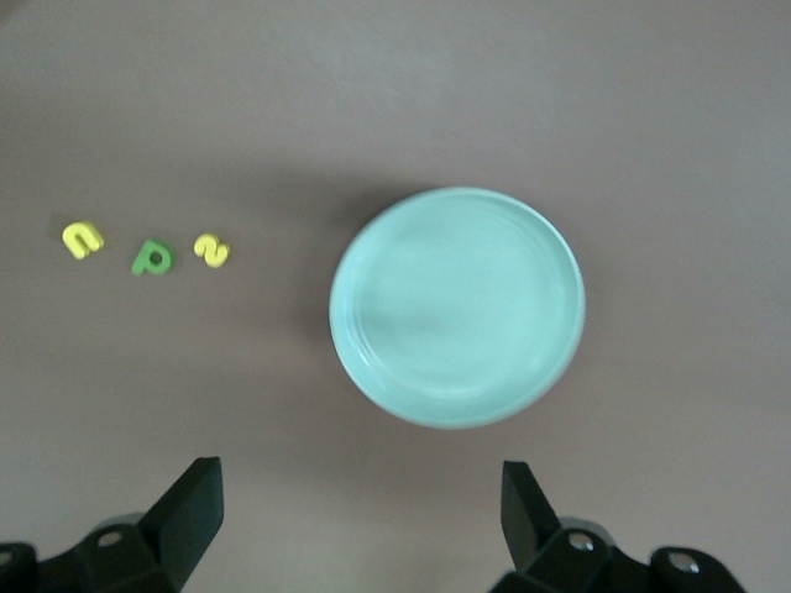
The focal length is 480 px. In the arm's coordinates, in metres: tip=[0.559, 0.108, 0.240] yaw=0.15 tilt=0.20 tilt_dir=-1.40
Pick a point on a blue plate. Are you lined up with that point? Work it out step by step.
Blue plate: at (457, 299)
Going straight down, the gripper lands at: (380, 283)
Error right in the image ~ 0.063 m
Error up in the image ~ -0.015 m
Image right, in the arm's axes = (cos(yaw), sin(yaw)) = (cos(0.15), sin(0.15)) = (0.989, 0.149)
Image up, in the arm's axes = (-sin(yaw), cos(yaw)) = (-0.149, 0.989)
Move = error right * image right + error up * image up = 0.063 * (0.989, 0.149) + (-0.015) * (-0.149, 0.989) = (0.065, -0.005) m
Target = tip + move = (0.559, 0.108) + (0.065, -0.005) = (0.624, 0.103) m
Length of the move = sqrt(0.065**2 + (-0.005)**2) = 0.065 m
Lined up (within 0.02 m)? 0.065 >= 0.02, so no
